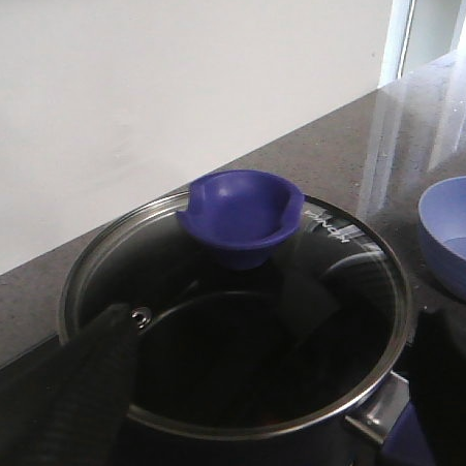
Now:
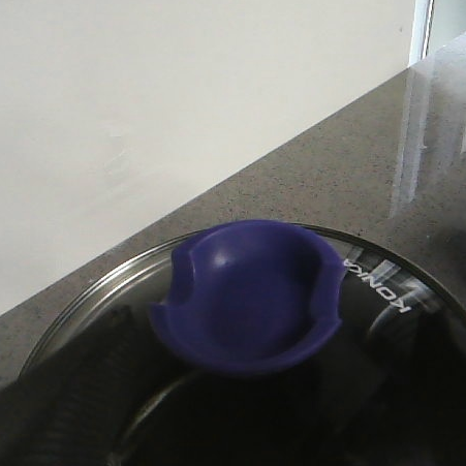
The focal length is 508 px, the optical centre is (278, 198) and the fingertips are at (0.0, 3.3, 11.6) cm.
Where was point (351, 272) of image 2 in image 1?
[319, 223]
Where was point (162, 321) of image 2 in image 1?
[186, 221]
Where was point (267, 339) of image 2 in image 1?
[253, 233]
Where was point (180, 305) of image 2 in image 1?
[196, 215]
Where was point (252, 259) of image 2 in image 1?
[244, 193]
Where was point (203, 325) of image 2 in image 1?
[211, 226]
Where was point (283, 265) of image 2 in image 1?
[264, 197]
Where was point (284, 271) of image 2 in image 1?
[265, 201]
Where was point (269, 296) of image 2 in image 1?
[255, 213]
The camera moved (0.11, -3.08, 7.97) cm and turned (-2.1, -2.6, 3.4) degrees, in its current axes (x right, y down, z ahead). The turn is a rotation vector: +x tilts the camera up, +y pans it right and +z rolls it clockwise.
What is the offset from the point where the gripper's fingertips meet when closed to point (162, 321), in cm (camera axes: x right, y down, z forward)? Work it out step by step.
Match in image 1: (186, 221)
Lens distortion: small
Without the rotation = (186, 221) rotated by (2.1, 2.6, -3.4) degrees = (211, 207)
Shift in y = 207 - 321 = -114 px
Pixels from centre = 207 - 198 = 9 px
Depth = (focal length * move down - pixels from centre * move ahead) / shift = (508 * (-3.08) - 9 * 7.97) / (-114) = (-1564.64 - 71.73) / (-114) = -1636.37 / (-114) = 14.4 cm
Right of the camera = (x - centre x) * depth / focal length = (162 - 278) * 14.4 / 508 = -3.3 cm
Down from the camera = (y - centre y) * depth / focal length = (321 - 198) * 14.4 / 508 = 3.5 cm
From the fingertips = (right, down, depth) - fingertips = (-3.3, 3.5, 14.4) - (0.0, 3.3, 11.6) = (-3.3, 0.2, 2.8) cm
Would closing now pinch that exact spot? no
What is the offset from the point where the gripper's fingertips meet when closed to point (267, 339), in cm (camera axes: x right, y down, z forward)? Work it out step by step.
Match in image 1: (253, 233)
Lens distortion: small
Without the rotation = (253, 233) rotated by (2.1, 2.6, -3.4) degrees = (278, 215)
Shift in y = 215 - 339 = -124 px
Pixels from centre = 215 - 198 = 17 px
Depth = (focal length * move down - pixels from centre * move ahead) / shift = (508 * (-3.08) - 17 * 7.97) / (-124) = (-1564.64 - 135.49) / (-124) = -1700.13 / (-124) = 13.7 cm
Right of the camera = (x - centre x) * depth / focal length = (267 - 278) * 13.7 / 508 = -0.3 cm
Down from the camera = (y - centre y) * depth / focal length = (339 - 198) * 13.7 / 508 = 3.8 cm
From the fingertips = (right, down, depth) - fingertips = (-0.3, 3.8, 13.7) - (0.0, 3.3, 11.6) = (-0.3, 0.5, 2.1) cm
Would closing now pinch that exact spot? no
